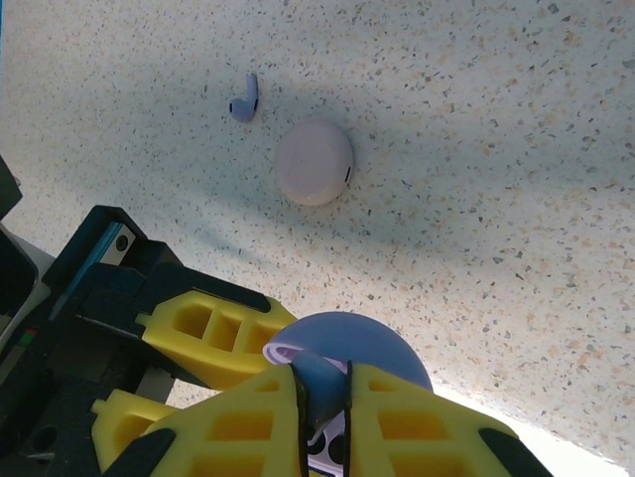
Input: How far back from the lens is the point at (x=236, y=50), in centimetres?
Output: The estimated depth of the point at (x=236, y=50) from the camera is 27.1 centimetres.
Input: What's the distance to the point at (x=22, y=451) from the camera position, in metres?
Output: The camera sees the point at (x=22, y=451) at a depth of 0.099 metres.
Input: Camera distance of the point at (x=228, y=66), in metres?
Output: The point at (x=228, y=66) lies at roughly 0.275 metres from the camera.
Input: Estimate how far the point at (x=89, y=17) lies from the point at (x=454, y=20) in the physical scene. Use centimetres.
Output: A string stretched from the point at (x=454, y=20) to the point at (x=89, y=17) would measure 35.8 centimetres.
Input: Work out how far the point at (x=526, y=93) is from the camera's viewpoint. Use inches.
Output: The camera is separated from the point at (x=526, y=93) by 6.9 inches.
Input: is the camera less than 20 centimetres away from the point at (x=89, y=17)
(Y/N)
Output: N
